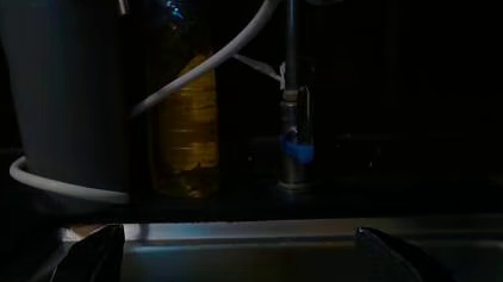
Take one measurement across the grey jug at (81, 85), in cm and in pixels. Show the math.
Physical span ~ 11.0 cm
Edge pixels: (13, 91), (121, 82)
Apparent span = sqrt((121 - 13)**2 + (91 - 82)**2) = 108 px
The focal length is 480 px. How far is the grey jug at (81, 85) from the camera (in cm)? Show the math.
Depth = focal length * physical span / apparent span = 480 * 11.0 / 108 = 48.9 cm
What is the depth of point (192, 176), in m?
0.556
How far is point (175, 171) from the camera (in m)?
0.562
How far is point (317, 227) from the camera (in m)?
0.500
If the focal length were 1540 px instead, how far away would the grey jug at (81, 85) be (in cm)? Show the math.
Depth = focal length * physical span / apparent span = 1540 * 11.0 / 108 = 156.9 cm
